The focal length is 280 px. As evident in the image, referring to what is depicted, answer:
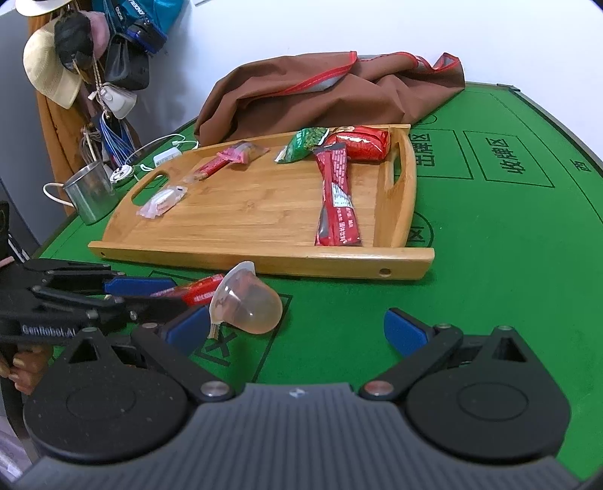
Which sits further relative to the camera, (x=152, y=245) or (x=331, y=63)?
(x=331, y=63)

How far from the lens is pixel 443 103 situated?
47.1cm

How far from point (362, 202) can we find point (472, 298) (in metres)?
0.13

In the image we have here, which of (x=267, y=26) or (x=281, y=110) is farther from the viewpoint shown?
(x=267, y=26)

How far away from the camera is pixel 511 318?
0.14m

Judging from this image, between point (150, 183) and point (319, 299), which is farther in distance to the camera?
point (150, 183)

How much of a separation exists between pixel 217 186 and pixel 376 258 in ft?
0.82

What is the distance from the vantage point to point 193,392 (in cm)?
5.3

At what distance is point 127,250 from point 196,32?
91.0 centimetres

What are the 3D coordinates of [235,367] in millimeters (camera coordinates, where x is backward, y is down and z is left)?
(-166, 82, 40)

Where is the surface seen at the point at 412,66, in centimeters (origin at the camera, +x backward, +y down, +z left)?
(-42.8, -33.1, -21.8)

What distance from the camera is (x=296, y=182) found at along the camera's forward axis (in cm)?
30.7

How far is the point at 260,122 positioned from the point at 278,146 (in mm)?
54

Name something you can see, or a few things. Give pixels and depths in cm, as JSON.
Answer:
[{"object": "long red packet", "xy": [337, 195], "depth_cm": 23.4}, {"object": "jelly cup", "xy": [247, 303], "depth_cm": 16.4}, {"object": "green worktop", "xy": [489, 264], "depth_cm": 17.8}]

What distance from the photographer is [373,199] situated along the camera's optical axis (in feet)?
0.83

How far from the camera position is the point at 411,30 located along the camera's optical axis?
0.57 metres

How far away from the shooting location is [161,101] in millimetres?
993

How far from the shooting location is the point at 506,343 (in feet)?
0.23
